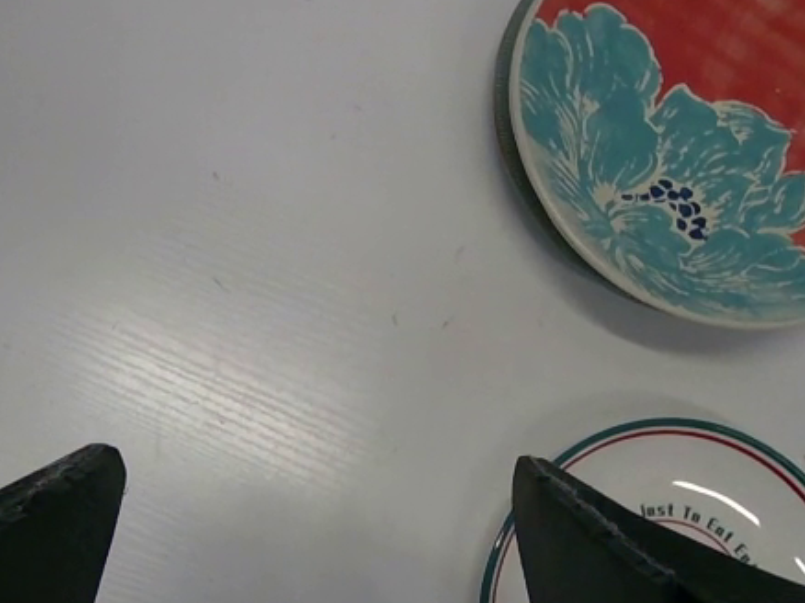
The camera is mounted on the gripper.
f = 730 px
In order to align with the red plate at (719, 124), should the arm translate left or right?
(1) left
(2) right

(2) right

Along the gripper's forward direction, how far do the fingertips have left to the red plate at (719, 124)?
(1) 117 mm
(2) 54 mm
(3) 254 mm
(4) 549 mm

(3) 254 mm

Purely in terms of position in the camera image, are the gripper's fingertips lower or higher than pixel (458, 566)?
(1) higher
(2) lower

(1) higher

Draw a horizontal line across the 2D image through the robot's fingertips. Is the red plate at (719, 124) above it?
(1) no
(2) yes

(2) yes

